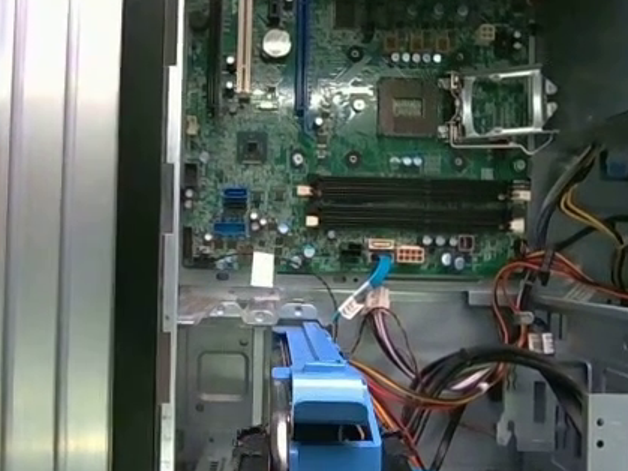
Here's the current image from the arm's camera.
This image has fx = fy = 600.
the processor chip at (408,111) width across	4.2 cm.
